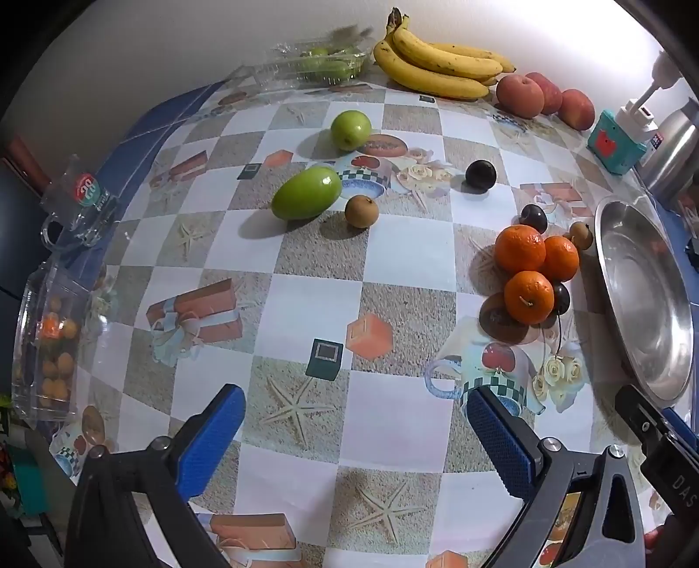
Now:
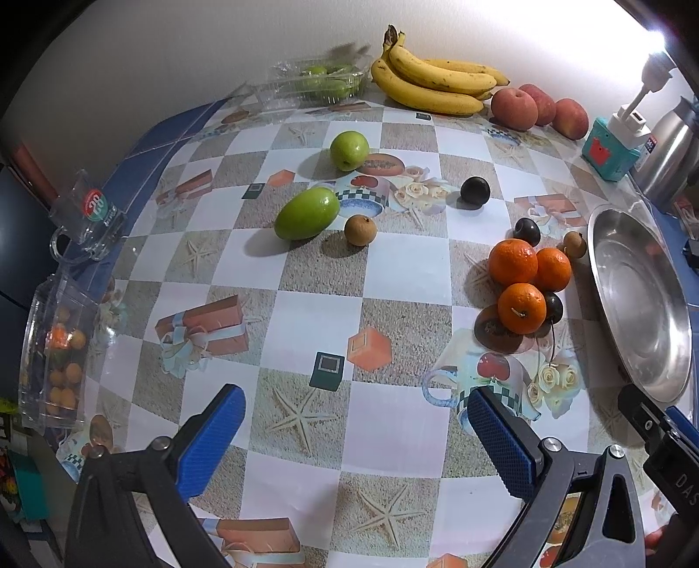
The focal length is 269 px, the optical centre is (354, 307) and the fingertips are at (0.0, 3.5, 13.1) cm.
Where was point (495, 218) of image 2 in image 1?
[500, 203]
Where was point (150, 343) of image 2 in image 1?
[141, 330]
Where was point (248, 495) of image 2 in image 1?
[242, 489]
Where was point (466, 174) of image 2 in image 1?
[471, 158]
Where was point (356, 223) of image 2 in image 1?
[357, 204]
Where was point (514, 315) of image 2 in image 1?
[522, 304]
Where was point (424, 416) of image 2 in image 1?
[427, 407]
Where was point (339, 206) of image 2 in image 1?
[341, 186]
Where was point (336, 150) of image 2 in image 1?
[337, 129]
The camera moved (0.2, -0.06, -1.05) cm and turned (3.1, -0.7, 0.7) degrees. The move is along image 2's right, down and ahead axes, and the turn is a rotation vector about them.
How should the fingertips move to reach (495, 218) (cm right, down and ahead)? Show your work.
In image 1: (500, 203)
Lens distortion: too large to triangulate
Estimated depth ≈ 22.0 cm
Right of the camera ≈ 13.4 cm
Down from the camera ≈ -8.5 cm
Offset = (right, down, depth) - fingertips = (13.4, -8.5, 22.0) - (0.0, 3.5, 13.1) = (13.4, -12.0, 8.9) cm
Would closing now pinch that exact spot? no
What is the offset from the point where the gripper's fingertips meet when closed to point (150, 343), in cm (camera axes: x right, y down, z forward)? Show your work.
In image 1: (141, 330)
Lens distortion: too large to triangulate
Estimated depth ≈ 19.5 cm
Right of the camera ≈ -18.9 cm
Down from the camera ≈ 3.3 cm
Offset = (right, down, depth) - fingertips = (-18.9, 3.3, 19.5) - (0.0, 3.5, 13.1) = (-18.9, -0.2, 6.4) cm
Would closing now pinch that exact spot? no
